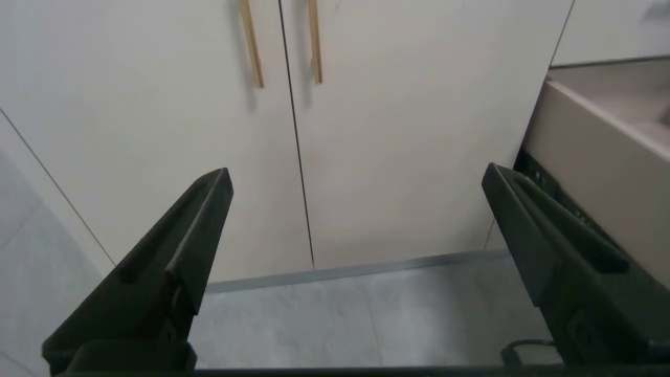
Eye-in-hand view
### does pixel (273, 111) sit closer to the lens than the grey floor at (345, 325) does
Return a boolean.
true

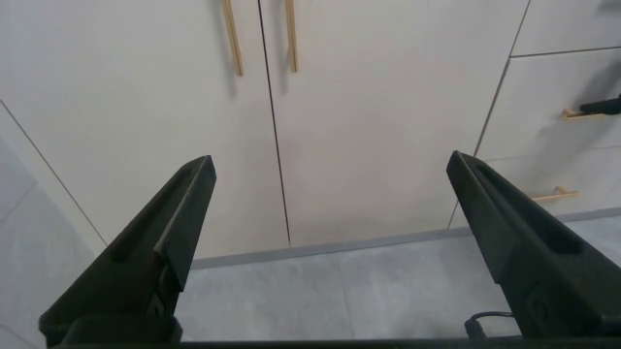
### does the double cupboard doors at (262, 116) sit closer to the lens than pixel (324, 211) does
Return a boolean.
true

